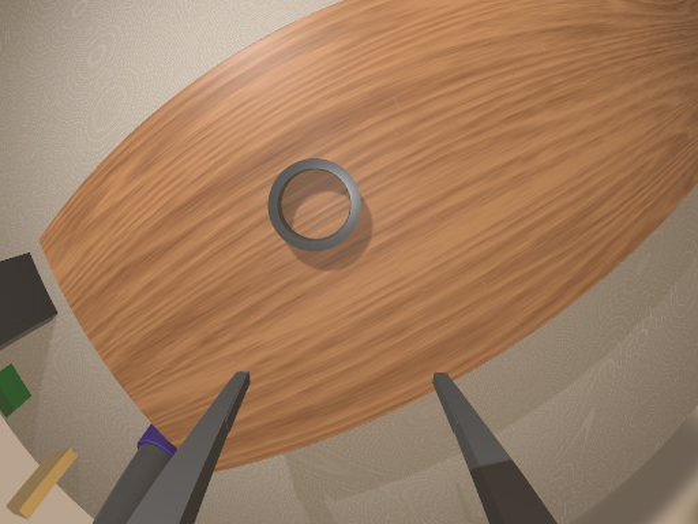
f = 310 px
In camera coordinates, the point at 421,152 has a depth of 0.32 m.
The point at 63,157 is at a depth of 1.06 m.
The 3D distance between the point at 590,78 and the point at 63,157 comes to 2.07 m.
